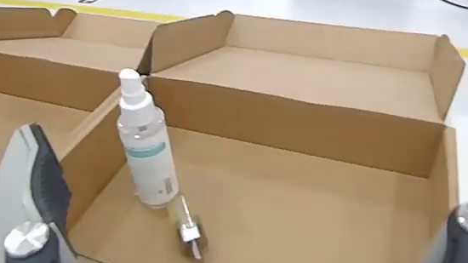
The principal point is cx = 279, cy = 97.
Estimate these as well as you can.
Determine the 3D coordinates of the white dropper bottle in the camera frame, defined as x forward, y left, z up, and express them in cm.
33.5, 10.2, -2.4
